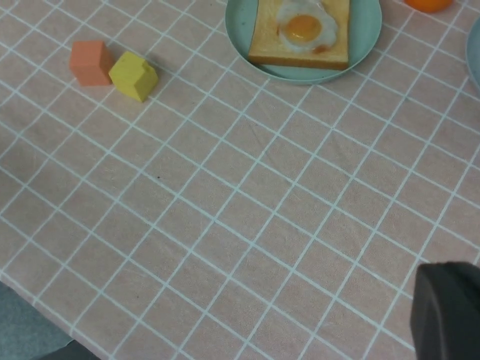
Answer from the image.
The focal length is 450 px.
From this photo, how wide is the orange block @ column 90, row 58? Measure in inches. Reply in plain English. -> To grasp the orange block @ column 90, row 58, the gripper must open about 1.9 inches.
